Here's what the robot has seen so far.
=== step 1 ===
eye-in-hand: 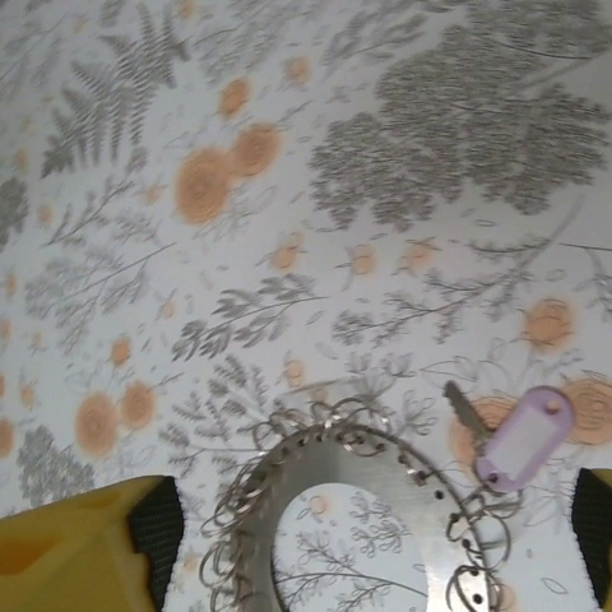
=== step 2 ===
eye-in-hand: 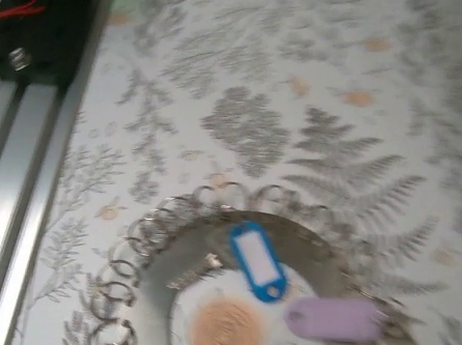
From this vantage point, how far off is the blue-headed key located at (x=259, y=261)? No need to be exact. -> 23 centimetres
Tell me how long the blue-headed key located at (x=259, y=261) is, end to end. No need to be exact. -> 5 centimetres
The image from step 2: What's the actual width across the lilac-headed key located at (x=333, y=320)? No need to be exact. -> 2 centimetres
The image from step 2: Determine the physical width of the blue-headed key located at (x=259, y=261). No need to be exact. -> 2 centimetres
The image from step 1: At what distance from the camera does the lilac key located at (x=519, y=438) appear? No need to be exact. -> 21 centimetres
